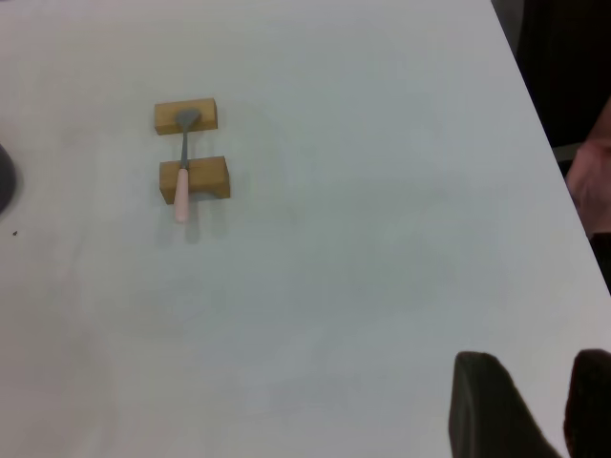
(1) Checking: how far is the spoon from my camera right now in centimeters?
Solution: 51.0 centimetres
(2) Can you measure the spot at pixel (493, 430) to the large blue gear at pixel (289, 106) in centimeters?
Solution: There isn't a large blue gear in this view.
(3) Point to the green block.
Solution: This photo doesn't show any green block.
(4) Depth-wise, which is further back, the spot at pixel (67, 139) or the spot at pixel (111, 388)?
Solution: the spot at pixel (67, 139)
